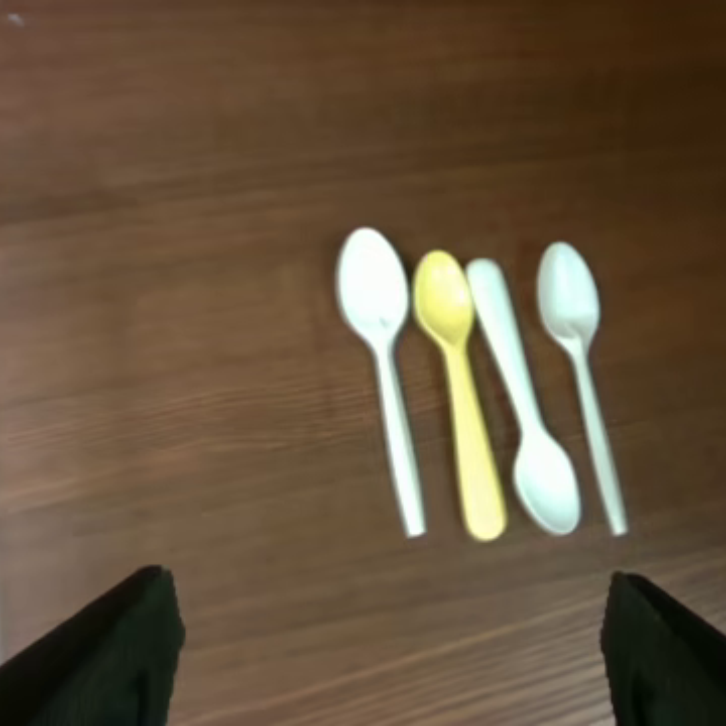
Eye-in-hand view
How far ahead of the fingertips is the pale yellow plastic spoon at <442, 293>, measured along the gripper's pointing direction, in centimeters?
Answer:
27.9 cm
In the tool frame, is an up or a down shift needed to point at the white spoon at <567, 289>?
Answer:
down
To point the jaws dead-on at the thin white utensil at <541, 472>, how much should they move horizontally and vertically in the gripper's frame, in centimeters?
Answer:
8.1 cm right; 13.1 cm down
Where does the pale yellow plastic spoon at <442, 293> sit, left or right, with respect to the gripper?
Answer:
right
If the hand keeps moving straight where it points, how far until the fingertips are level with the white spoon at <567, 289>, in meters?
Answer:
0.283 m
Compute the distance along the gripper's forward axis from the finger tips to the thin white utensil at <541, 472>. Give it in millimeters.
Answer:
226 mm
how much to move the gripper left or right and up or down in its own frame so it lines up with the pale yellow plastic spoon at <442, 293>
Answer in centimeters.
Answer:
2.8 cm right; 4.7 cm down
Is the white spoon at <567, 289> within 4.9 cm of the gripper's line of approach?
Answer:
no
